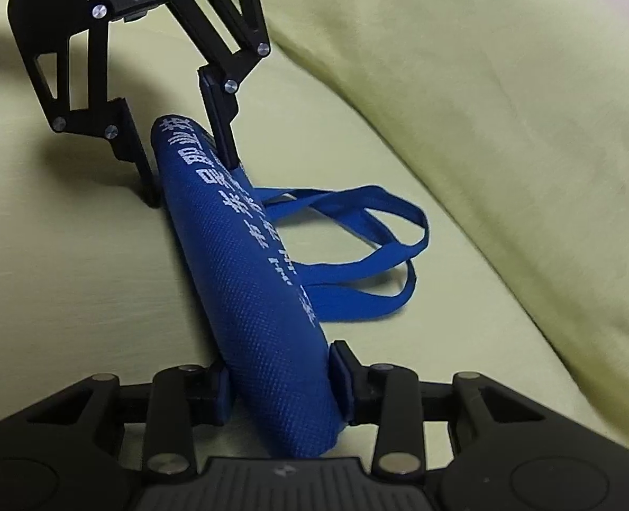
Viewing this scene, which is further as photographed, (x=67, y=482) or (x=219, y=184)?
(x=219, y=184)

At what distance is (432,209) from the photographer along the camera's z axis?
0.50 m

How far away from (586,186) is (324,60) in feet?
1.64

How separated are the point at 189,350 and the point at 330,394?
0.08 metres

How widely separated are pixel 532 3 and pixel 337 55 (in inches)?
14.05

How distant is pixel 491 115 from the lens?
0.48m

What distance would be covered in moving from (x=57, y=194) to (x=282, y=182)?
0.613 feet

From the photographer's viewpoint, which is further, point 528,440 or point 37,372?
point 37,372

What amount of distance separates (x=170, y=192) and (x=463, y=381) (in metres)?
0.14

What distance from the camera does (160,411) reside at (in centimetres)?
7.2

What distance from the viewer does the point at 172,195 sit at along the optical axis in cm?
16.6

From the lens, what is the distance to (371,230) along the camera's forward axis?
319 millimetres

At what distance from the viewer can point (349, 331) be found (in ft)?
0.79

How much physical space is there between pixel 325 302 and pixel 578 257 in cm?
37.1

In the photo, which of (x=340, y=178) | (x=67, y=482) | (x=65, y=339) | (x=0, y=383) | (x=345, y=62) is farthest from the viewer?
(x=345, y=62)

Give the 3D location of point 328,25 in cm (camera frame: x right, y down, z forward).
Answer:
(3.2, -42.8, 64.7)

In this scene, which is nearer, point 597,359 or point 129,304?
point 129,304

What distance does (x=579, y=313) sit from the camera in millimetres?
414

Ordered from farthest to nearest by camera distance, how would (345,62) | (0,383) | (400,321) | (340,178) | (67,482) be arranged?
1. (345,62)
2. (340,178)
3. (400,321)
4. (0,383)
5. (67,482)

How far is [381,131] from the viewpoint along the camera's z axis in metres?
0.62

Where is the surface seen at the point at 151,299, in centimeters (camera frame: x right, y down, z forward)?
(-7.6, 2.1, 17.3)

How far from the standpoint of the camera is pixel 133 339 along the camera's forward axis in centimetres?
15.4

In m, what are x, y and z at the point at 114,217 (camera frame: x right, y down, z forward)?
(-0.106, -0.020, 0.190)
